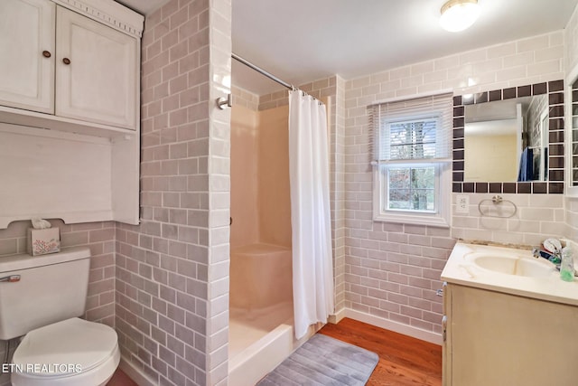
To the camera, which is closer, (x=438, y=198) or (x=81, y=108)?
(x=81, y=108)

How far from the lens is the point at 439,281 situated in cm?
218

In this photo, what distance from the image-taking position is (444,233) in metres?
2.14

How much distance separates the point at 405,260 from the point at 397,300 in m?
0.38

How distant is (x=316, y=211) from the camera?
219 centimetres

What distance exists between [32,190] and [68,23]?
985 millimetres

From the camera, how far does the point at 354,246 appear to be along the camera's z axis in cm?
257

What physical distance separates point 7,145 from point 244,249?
192 cm

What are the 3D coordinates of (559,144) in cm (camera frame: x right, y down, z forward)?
(179, -32, 170)

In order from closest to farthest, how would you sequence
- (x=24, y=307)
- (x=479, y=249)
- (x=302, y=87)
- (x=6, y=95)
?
1. (x=6, y=95)
2. (x=24, y=307)
3. (x=479, y=249)
4. (x=302, y=87)

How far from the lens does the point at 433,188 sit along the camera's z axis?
2.24m

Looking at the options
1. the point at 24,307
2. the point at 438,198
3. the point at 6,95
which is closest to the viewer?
the point at 6,95

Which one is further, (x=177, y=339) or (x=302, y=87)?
(x=302, y=87)

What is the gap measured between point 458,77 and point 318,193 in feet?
4.80

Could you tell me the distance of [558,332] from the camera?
1.09 metres

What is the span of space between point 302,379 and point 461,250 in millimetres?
1399

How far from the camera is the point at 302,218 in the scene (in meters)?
2.07

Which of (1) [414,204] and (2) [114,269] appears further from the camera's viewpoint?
(1) [414,204]

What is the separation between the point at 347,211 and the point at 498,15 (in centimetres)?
178

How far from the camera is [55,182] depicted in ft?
5.41

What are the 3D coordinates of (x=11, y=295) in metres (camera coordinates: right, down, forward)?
(-1.48, 0.55, 1.38)

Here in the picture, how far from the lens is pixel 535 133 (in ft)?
5.92

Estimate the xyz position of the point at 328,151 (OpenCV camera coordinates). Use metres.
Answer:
(0.38, -0.40, 2.48)
